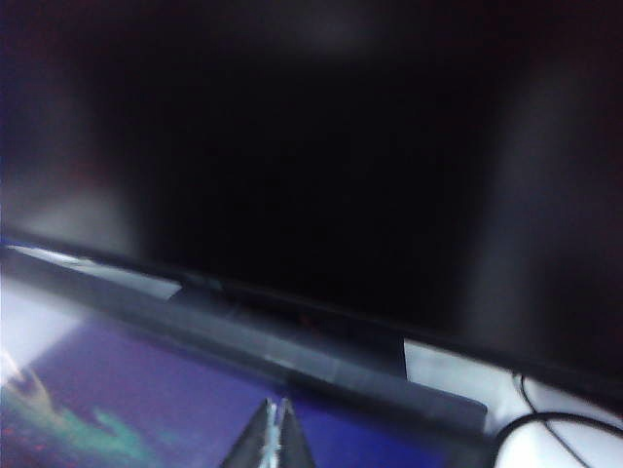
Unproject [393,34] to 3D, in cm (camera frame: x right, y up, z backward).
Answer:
(2.9, 7.5, -16.9)

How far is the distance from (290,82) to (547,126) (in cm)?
10.6

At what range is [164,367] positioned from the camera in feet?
1.164

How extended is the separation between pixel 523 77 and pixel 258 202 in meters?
0.141

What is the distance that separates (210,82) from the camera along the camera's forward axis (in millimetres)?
211

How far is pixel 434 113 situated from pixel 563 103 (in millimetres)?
46

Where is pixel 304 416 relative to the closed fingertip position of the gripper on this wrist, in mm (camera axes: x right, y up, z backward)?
(0, -95, -223)

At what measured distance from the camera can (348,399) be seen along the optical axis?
1.057 feet

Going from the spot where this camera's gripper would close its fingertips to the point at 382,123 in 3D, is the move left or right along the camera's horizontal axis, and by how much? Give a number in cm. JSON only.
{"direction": "right", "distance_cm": 3.7}

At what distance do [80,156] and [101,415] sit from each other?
0.643 ft

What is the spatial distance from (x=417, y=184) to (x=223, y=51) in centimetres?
10.6

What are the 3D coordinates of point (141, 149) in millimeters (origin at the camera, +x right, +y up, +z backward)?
(-100, 47, -253)

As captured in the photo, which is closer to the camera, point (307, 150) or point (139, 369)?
point (307, 150)

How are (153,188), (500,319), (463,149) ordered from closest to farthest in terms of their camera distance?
1. (463,149)
2. (500,319)
3. (153,188)

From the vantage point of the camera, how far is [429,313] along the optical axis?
0.801 feet

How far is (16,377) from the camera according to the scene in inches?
14.41

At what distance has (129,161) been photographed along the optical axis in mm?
263

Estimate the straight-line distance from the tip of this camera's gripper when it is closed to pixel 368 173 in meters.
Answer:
0.134

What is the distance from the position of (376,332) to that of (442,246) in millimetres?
82

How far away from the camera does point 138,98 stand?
0.765 ft

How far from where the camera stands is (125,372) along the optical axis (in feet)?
1.168

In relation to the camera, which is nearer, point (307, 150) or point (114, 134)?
point (307, 150)

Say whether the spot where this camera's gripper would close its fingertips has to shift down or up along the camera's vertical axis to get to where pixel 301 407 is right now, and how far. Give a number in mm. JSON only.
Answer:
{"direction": "down", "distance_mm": 89}

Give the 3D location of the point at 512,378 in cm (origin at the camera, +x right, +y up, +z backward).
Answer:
(17.7, -13.3, -40.4)

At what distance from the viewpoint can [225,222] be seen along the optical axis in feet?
0.863

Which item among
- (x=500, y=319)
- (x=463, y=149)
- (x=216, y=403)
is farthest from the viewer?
(x=216, y=403)

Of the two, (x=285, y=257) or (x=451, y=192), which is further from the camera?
(x=285, y=257)
